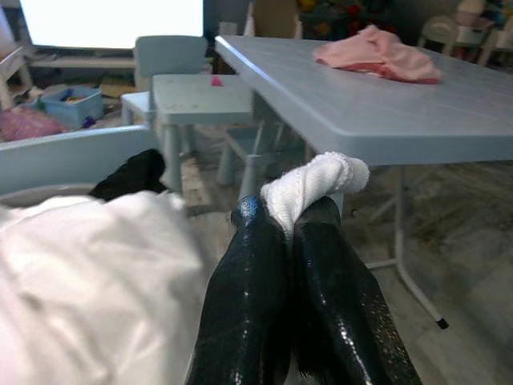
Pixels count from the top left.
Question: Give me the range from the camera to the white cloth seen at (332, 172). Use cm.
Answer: Roughly 8.8 centimetres

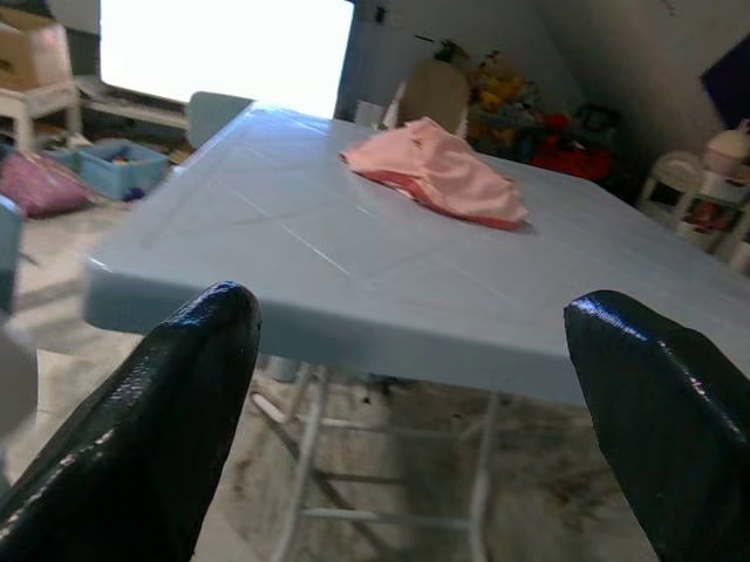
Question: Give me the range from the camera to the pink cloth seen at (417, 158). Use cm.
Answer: Roughly 54.1 centimetres

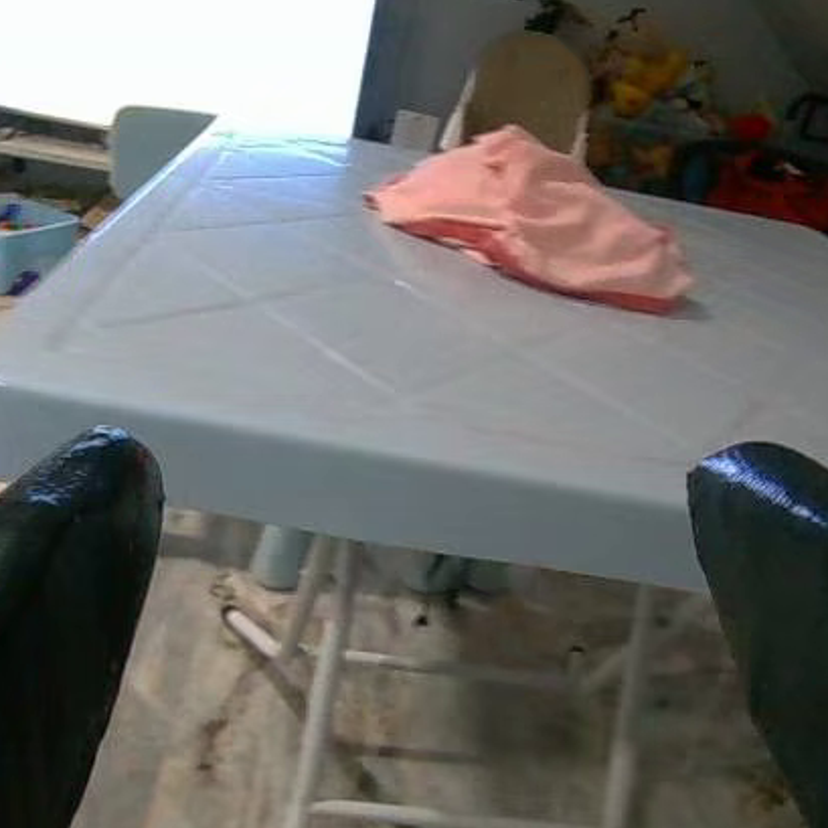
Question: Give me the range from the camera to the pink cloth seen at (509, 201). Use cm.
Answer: Roughly 56.1 centimetres

